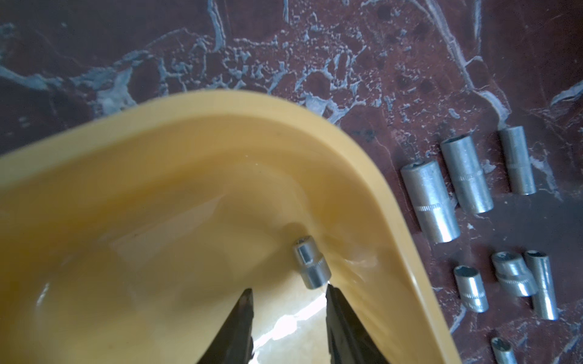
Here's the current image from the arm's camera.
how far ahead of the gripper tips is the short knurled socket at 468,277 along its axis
The forward offset of the short knurled socket at 468,277 from the gripper's fingertips along the approach axis is 3.0 cm.

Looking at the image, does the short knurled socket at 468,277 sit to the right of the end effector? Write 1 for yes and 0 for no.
1

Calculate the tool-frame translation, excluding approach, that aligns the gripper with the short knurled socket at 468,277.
To line the gripper up with the short knurled socket at 468,277 in its own frame, it should move 11.6 cm to the right and 2.5 cm down.

